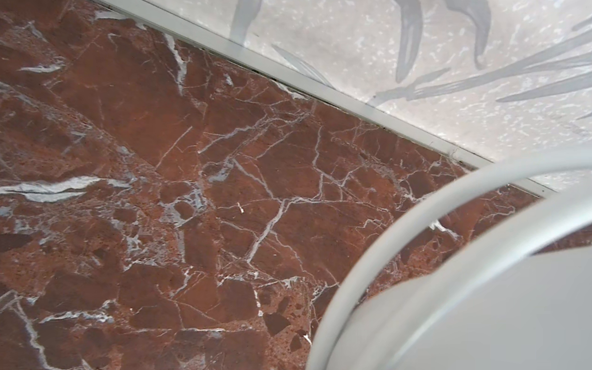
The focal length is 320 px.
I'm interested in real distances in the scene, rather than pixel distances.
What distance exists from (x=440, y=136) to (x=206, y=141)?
0.37 m

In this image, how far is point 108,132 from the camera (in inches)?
13.09

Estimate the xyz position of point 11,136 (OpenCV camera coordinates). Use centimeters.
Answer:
(-25.7, -3.9, 30.4)

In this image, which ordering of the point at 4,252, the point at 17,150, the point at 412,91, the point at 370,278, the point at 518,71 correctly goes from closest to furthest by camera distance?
the point at 370,278 → the point at 4,252 → the point at 17,150 → the point at 518,71 → the point at 412,91

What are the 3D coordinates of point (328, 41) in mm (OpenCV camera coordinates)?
(40, -158, 397)

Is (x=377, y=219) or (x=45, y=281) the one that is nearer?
(x=45, y=281)

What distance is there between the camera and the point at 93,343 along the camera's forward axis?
0.936 feet

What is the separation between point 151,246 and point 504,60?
17.00 inches

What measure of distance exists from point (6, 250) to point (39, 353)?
0.291 ft

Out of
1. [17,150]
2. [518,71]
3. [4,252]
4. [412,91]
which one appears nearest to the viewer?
[4,252]

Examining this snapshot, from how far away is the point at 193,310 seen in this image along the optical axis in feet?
1.05

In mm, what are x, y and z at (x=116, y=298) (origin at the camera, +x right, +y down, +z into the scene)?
(-170, 102, 300)

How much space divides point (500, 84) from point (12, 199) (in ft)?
1.76

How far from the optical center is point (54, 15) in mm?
341

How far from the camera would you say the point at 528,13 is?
31.5 centimetres

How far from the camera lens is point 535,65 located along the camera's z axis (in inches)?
14.32

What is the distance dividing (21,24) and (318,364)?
0.41 m

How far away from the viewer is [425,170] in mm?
470

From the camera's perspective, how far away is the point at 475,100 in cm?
43.4

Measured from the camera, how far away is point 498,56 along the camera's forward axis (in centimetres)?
36.4

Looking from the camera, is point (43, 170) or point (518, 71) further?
point (518, 71)

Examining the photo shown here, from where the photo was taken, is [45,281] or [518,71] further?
[518,71]

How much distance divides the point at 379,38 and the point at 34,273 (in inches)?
16.20
